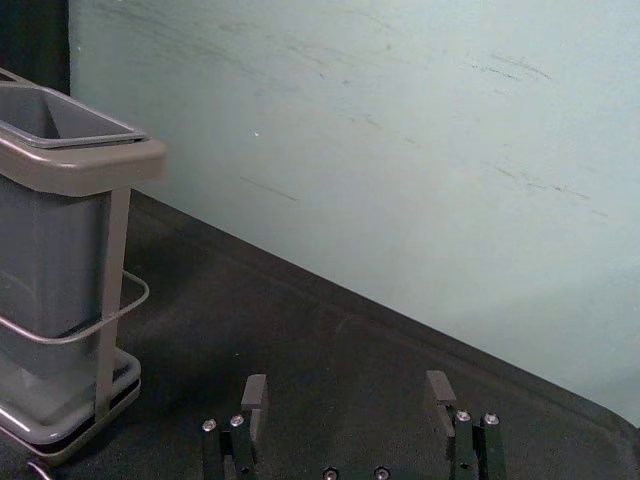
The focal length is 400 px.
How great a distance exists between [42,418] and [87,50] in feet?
2.65

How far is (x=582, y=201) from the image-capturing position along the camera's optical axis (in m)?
0.60

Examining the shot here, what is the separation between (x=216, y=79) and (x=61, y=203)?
63.8cm

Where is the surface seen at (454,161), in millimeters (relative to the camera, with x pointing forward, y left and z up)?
(637, -219, 129)

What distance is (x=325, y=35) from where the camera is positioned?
62.9cm

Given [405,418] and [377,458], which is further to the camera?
[405,418]

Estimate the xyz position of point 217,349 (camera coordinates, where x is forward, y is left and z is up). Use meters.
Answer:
(0.311, 0.081, -0.086)

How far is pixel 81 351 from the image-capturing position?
0.617 ft

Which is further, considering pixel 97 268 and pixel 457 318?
pixel 457 318

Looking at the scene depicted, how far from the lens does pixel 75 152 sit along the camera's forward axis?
0.14 m

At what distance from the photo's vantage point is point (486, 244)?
0.67m

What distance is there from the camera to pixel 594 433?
0.35m

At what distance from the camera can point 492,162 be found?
621 millimetres

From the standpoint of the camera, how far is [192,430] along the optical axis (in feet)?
0.81

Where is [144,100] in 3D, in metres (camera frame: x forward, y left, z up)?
(0.772, 0.345, 0.277)

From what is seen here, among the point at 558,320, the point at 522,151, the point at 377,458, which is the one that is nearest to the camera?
the point at 377,458

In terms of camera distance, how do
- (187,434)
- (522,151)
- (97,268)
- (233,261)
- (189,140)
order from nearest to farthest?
(97,268)
(187,434)
(233,261)
(522,151)
(189,140)

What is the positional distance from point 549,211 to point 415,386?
43.6cm

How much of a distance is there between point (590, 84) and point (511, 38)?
0.417 feet

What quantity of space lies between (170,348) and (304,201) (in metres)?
0.48

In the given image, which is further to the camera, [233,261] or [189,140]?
[189,140]

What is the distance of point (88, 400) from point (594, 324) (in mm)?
743

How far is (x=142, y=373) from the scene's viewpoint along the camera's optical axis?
0.899ft
